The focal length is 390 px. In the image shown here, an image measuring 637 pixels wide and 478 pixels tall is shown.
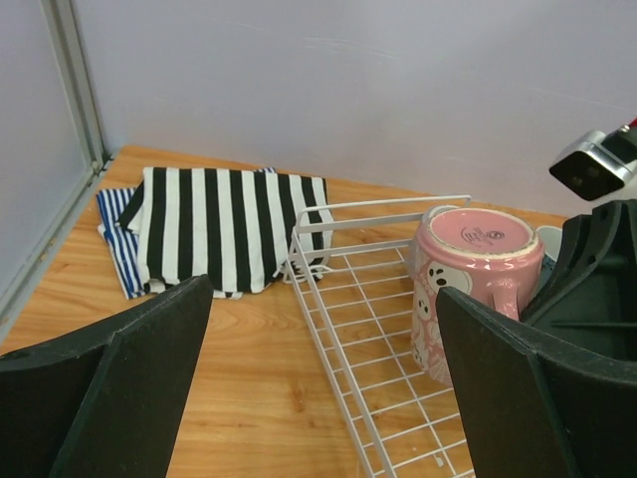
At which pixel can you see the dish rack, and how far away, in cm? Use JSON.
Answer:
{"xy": [358, 329], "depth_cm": 51.6}

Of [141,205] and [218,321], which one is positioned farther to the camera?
[141,205]

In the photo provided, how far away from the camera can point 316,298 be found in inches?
16.31

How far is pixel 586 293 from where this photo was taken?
237 mm

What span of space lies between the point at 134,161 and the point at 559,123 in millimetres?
722

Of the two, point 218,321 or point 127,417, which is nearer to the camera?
point 127,417

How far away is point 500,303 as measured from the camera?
0.25 m

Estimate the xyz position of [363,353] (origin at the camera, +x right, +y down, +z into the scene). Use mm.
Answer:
(50, 140, 493)

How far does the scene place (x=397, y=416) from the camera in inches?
17.52

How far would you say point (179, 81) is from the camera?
595 millimetres

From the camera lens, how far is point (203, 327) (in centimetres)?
14.3

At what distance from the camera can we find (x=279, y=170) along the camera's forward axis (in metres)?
0.71

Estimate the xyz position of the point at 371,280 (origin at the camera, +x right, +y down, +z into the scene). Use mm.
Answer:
(70, 56, 578)

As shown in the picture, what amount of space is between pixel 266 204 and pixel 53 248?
0.30 metres

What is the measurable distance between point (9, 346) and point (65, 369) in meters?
0.46

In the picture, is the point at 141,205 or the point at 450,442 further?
the point at 141,205

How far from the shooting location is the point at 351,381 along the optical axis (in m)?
0.36

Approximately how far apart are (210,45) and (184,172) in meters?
0.19
